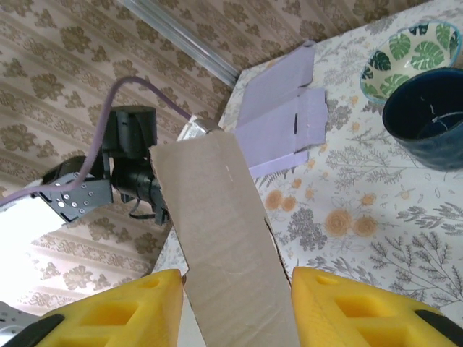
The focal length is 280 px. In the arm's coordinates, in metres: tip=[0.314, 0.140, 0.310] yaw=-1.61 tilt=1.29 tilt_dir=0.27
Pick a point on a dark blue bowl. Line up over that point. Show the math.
Dark blue bowl: at (427, 116)
Where the gripper would land: below the image
Gap right in the image: about 0.076 m
Gap up in the image: about 0.247 m
Image right, in the arm's axes = (cos(yaw), sin(yaw)) = (cos(-1.61), sin(-1.61)) = (-0.039, -0.999)
Image up, in the arm's axes = (-sin(yaw), cos(yaw)) = (0.999, -0.039)
Move = gap right * image right + gap up * image up = 0.076 * (-0.039, -0.999) + 0.247 * (0.999, -0.039) = (0.244, -0.086) m
New position = tip + move = (0.314, 0.140) + (0.244, -0.086) = (0.558, 0.054) m
Distance to move = sqrt(0.244^2 + (-0.086)^2) = 0.259 m
Already lined up (within 0.02 m)? 0.259 >= 0.02, so no
